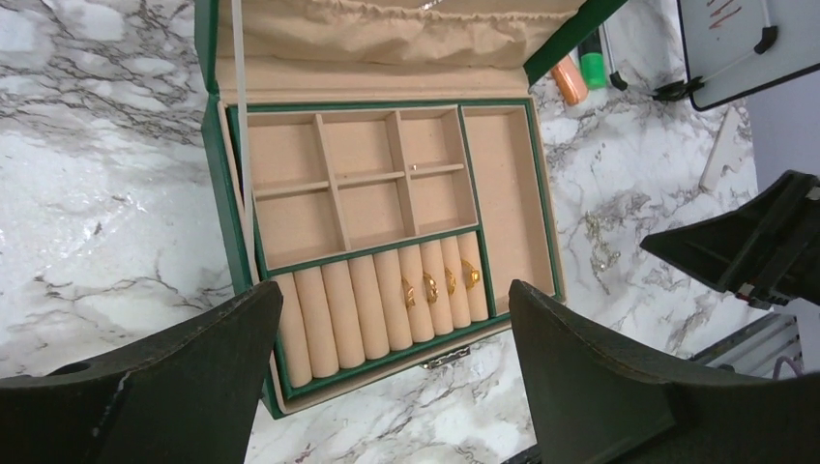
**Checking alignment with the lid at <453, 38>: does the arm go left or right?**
Right, judging by the image.

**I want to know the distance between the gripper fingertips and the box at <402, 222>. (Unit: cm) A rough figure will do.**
Roughly 13 cm.

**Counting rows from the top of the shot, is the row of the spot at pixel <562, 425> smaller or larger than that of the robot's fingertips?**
The row number is larger for the spot at pixel <562, 425>.

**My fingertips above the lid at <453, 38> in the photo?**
No.

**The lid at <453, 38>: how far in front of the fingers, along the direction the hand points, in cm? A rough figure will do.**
Around 16 cm to go.

